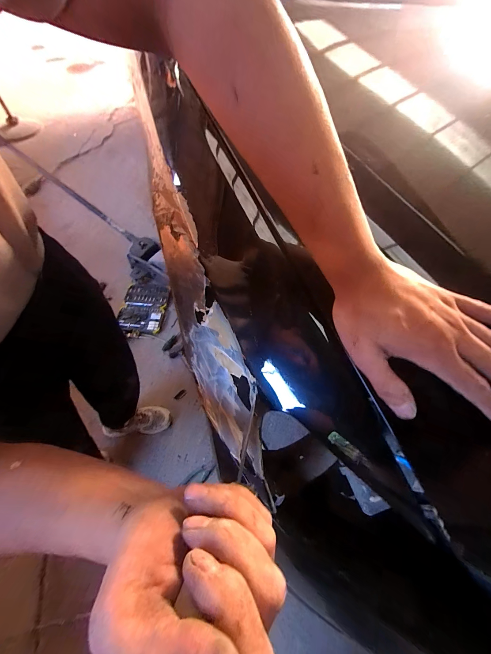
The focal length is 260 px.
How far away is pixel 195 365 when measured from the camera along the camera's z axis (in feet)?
1.247

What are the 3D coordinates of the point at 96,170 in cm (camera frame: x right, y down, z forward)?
(-119.5, -125.5, 209.9)

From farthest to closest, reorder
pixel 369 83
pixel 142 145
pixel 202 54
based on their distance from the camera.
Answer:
pixel 142 145 → pixel 369 83 → pixel 202 54

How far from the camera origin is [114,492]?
188 millimetres

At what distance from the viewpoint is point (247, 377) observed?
284mm

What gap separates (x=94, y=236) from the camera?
1.971 meters

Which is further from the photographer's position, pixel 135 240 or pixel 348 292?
pixel 135 240

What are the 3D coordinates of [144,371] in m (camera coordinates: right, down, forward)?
(-0.487, 0.216, 1.265)

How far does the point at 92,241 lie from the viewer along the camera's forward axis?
1974 mm

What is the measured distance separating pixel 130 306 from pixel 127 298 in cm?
6.4

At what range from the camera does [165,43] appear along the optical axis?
175 millimetres

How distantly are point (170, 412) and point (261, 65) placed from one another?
3.830 ft

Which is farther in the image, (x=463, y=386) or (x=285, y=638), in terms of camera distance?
(x=285, y=638)

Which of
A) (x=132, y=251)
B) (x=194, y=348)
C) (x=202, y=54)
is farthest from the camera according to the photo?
(x=132, y=251)

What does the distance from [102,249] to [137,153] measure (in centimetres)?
79.3

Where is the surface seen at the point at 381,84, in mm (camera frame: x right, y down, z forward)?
(582, -1041, 1122)

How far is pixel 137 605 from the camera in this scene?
0.343 feet

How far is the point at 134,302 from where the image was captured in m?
1.463

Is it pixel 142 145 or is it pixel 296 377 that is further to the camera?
pixel 142 145

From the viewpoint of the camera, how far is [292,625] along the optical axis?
2.731ft

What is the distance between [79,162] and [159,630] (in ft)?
9.139

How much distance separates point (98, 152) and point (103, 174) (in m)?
0.155

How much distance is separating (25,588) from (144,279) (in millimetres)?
1432
